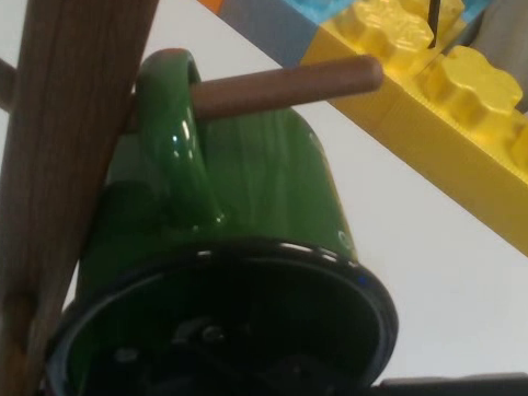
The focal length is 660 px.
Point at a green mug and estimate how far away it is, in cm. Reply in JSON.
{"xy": [221, 237], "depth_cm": 14.9}
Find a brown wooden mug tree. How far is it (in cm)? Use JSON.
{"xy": [66, 99], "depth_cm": 13.7}
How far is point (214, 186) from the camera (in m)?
0.16
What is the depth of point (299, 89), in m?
0.15
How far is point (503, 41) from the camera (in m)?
0.94
